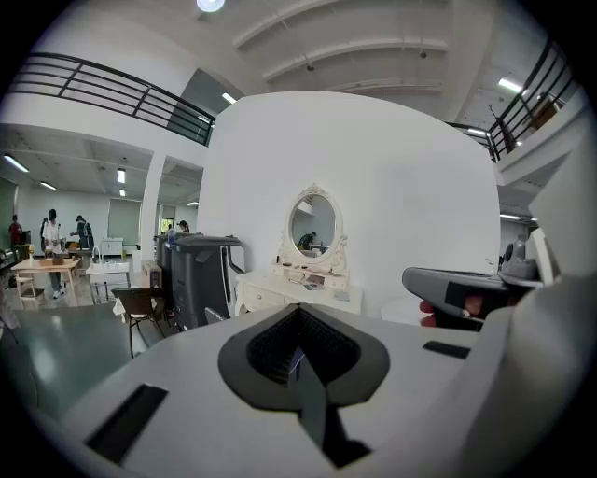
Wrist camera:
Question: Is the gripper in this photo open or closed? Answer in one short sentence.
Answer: The gripper looks open.

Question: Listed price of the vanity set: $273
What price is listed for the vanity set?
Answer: $273

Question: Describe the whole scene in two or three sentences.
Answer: A wide fisheye view shows a bright, high-ceilinged indoor space with white walls and black railings along an upper level. A white dressing table with an ornate oval mirror stands against a curved white wall, with dark grey bins to its left. On the far left, people are standing near tables in another part of the room.

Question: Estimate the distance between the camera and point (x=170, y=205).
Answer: Looking through the camera, point (x=170, y=205) is about 4.80 m away.

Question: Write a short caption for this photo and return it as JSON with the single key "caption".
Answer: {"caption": "Fisheye view of a white vanity with an oval mirror in a large open workspace"}

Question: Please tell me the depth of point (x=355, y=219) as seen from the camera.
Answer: From where the picture was taken, point (x=355, y=219) is about 1.08 m away.

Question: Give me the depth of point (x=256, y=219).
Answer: The scene depth at point (x=256, y=219) is 1.53 m.

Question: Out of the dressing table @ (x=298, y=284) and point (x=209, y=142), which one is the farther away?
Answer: Comparing the dressing table @ (x=298, y=284) with point (x=209, y=142), the object at greater depth is point (x=209, y=142).

